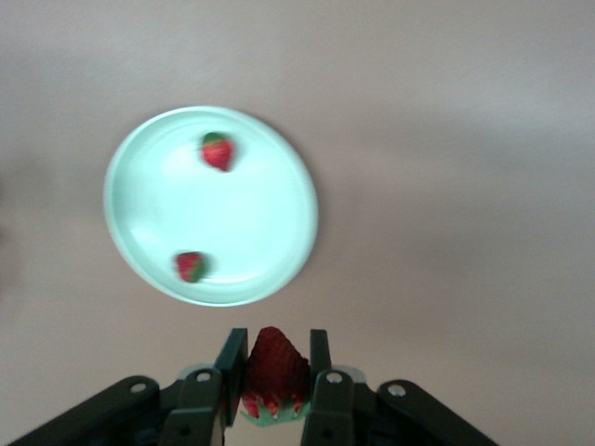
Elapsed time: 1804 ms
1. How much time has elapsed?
The elapsed time is 1804 ms.
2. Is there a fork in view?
No, there is no fork in view.
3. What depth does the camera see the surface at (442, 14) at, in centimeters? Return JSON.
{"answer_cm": 30.0}
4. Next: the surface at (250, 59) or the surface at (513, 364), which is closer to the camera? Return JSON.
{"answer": "surface at (250, 59)"}
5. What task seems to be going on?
Moving strawberries with a gripper
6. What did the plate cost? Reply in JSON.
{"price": null, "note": "can't tell from the photo"}
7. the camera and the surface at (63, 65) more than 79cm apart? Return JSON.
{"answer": false}
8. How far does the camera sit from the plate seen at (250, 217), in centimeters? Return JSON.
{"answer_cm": 36.3}
